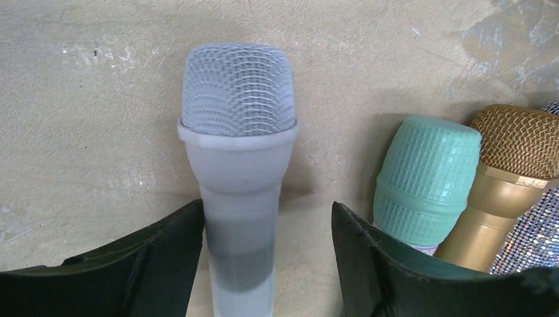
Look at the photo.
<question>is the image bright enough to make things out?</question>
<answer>Yes, it's evenly lit and clear</answer>
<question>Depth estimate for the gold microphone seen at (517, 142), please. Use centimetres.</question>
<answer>About 13.4 centimeters.</answer>
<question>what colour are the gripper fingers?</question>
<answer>The gripper fingers are black.</answer>
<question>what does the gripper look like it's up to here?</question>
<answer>Picking up a microphone</answer>
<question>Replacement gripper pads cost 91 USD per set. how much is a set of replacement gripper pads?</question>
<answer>91 USD</answer>
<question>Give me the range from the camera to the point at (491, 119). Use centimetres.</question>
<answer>About 14.0 centimeters.</answer>
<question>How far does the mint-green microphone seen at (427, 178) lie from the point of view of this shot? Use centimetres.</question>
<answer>About 13.1 centimeters.</answer>
